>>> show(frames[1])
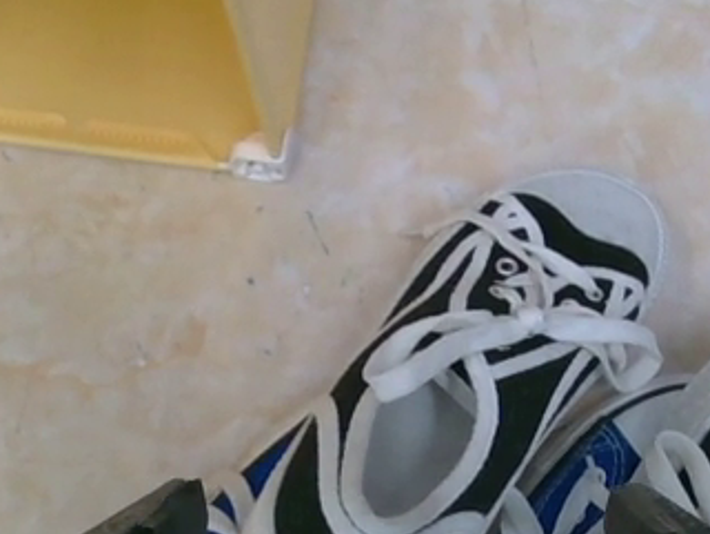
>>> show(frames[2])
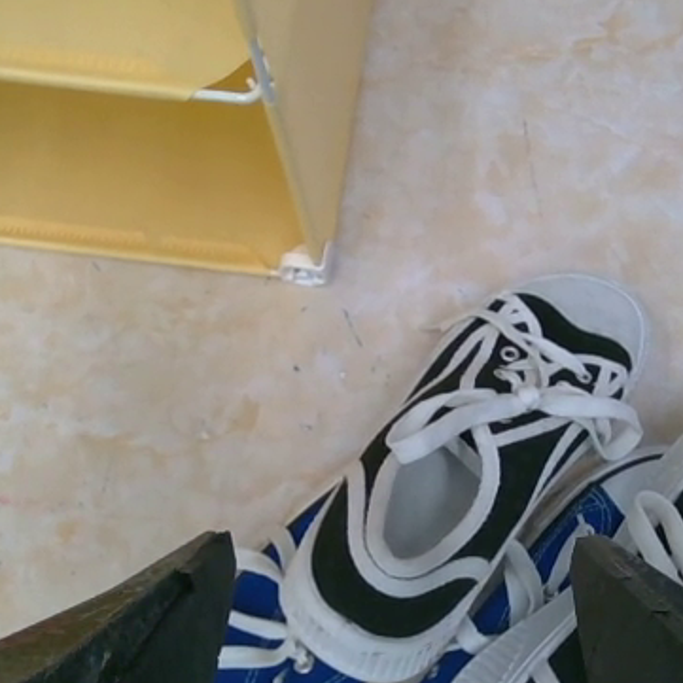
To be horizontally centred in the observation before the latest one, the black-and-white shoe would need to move left.
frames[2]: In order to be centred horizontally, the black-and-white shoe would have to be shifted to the left.
